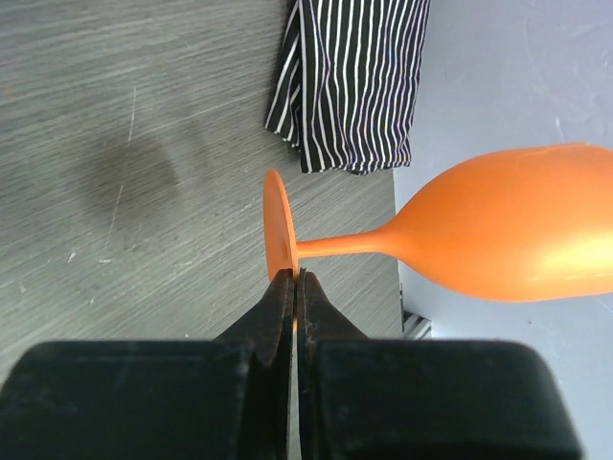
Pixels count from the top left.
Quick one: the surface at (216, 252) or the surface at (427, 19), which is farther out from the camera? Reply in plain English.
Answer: That would be the surface at (427, 19).
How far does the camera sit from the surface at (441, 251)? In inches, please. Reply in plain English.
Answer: Approximately 6.4 in.
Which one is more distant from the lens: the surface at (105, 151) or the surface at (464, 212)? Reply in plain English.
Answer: The farther one is the surface at (105, 151).
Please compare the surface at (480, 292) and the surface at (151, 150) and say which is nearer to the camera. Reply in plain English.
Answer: The surface at (480, 292) is closest.
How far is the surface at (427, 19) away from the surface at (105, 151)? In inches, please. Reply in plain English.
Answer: Estimated: 12.5 in.
